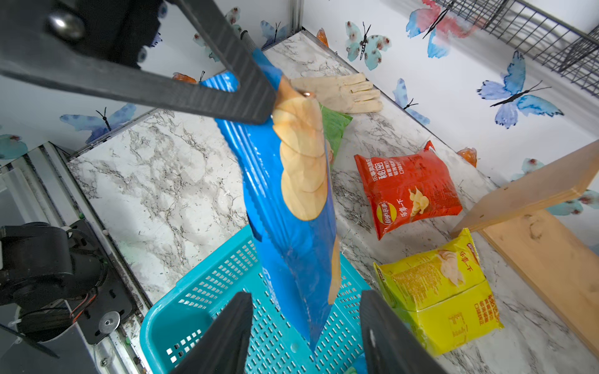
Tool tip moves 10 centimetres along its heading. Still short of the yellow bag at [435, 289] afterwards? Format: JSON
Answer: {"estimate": true}
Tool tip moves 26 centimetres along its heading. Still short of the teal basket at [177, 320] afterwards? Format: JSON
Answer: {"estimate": false}
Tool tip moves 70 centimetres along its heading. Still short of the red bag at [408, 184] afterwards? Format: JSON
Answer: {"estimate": false}
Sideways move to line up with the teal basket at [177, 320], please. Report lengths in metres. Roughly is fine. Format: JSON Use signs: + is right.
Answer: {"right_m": -0.18}
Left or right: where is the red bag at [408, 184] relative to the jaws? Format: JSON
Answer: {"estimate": "right"}
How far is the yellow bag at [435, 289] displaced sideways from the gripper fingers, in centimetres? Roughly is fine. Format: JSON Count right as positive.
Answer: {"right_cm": 22}
